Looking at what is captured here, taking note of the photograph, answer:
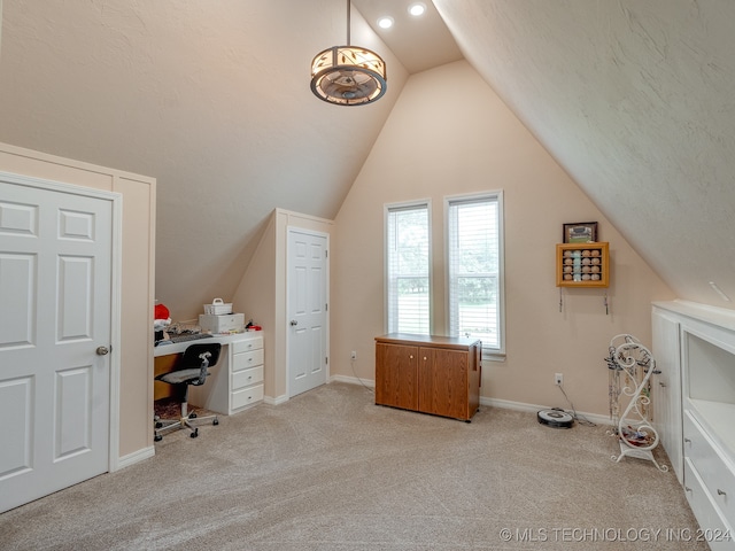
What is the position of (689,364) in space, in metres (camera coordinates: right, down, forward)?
(2.02, 0.56, 2.28)

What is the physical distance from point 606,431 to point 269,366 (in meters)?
3.48

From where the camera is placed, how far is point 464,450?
303 centimetres

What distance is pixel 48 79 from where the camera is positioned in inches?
85.8

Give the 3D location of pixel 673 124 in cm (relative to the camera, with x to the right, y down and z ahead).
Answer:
(101, -50, 120)

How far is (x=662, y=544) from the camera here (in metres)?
1.94

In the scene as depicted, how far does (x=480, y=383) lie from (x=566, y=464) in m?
1.35

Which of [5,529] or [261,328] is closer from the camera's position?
[5,529]

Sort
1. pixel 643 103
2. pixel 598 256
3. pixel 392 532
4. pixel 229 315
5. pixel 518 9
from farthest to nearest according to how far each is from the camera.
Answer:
pixel 229 315
pixel 598 256
pixel 392 532
pixel 518 9
pixel 643 103

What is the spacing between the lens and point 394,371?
13.2 ft

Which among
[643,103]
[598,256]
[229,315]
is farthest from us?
[229,315]

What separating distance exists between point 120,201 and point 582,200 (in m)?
4.13

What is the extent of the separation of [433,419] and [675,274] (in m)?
2.40

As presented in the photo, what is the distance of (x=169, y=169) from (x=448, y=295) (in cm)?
312

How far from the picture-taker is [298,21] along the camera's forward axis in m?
2.93

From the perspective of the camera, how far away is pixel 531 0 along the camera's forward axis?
1462 millimetres

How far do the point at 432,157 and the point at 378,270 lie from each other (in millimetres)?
1555

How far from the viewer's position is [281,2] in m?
2.75

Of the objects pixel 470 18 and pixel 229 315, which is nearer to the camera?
pixel 470 18

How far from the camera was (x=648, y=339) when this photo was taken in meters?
3.40

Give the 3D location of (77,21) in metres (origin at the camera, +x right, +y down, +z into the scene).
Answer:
(-1.65, -1.45, 2.07)

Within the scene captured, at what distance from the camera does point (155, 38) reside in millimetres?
2361

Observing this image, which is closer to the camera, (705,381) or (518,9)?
(518,9)
